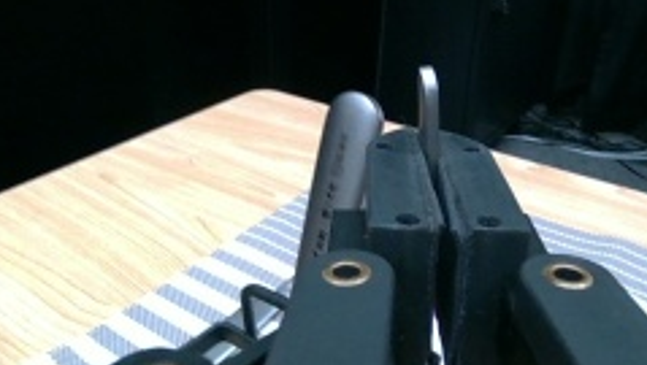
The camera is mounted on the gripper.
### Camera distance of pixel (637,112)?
1.88 m

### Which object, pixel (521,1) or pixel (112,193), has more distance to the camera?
pixel (521,1)

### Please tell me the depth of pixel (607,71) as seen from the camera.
1.88 m

